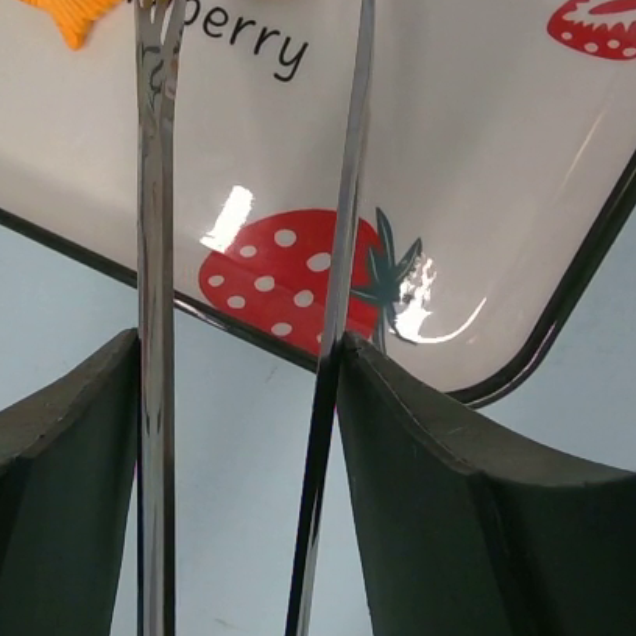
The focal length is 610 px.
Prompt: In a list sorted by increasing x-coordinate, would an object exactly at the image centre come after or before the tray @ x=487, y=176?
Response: before

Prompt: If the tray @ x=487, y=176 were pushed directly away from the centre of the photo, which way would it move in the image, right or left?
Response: right

